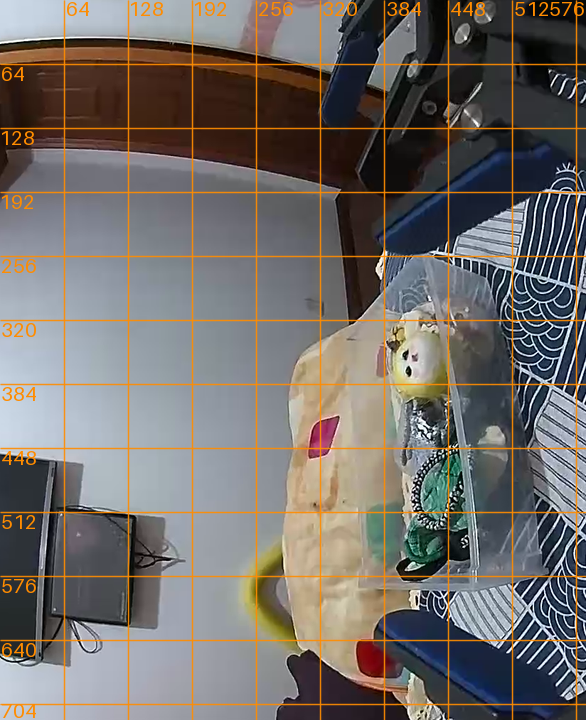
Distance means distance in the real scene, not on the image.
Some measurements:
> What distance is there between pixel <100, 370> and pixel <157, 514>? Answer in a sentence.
Between pixel <100, 370> and pixel <157, 514>, the distance is 2.0 feet.
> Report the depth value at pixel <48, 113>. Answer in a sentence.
As far as I can tell, pixel <48, 113> is 5.9 feet from the camera.
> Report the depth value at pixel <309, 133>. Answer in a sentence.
The camera is separated from pixel <309, 133> by 6.9 feet.
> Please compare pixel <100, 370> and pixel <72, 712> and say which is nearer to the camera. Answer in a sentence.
Depth-wise, of pixel <100, 370> and pixel <72, 712>, the nearer is pixel <72, 712>.
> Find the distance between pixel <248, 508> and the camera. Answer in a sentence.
As far as I can tell, pixel <248, 508> is 5.2 feet from the camera.
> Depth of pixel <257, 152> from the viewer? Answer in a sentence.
Pixel <257, 152> is at a depth of 7.3 feet.
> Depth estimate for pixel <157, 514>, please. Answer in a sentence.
The range from the camera to pixel <157, 514> is 4.8 feet.
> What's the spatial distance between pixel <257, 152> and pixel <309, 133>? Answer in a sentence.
A string stretched from pixel <257, 152> to pixel <309, 133> would measure 1.0 feet.
